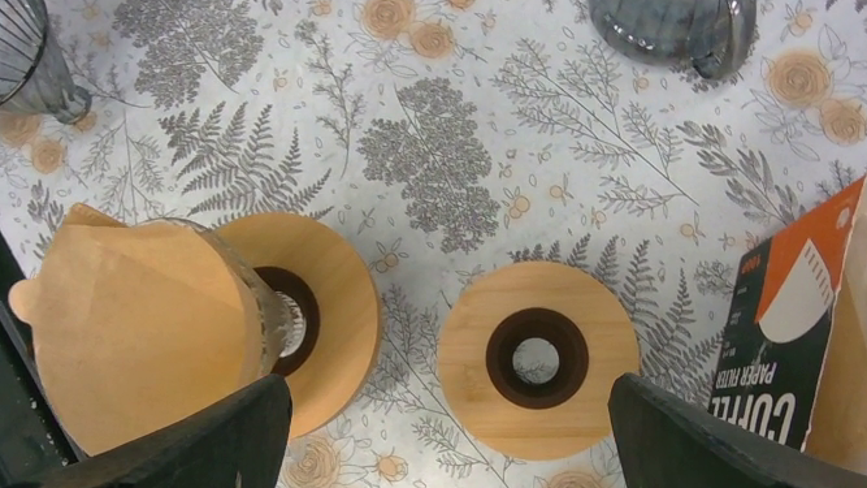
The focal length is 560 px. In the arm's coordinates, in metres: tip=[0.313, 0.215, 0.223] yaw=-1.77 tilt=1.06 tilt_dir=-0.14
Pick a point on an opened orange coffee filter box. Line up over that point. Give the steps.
Opened orange coffee filter box: at (859, 325)
Going straight down, the gripper lands at: (493, 405)
Error right in the image ≈ 0.165 m
Error up in the image ≈ 0.030 m
Image right, in the arm's axes = (cos(yaw), sin(yaw)) = (cos(-1.77), sin(-1.77)) = (-0.198, -0.980)
Image up, in the arm's axes = (-sin(yaw), cos(yaw)) = (0.980, -0.198)
Move = error right · image right + error up · image up = 0.165 · (-0.198, -0.980) + 0.030 · (0.980, -0.198) = (-0.003, -0.168) m
New position = tip + move = (0.313, 0.215) + (-0.003, -0.168) = (0.310, 0.047) m
Distance to move = √((-0.003)² + (-0.168)²) = 0.168 m
Lined up to begin with (within 0.02 m)? 0.168 ≥ 0.02, so no
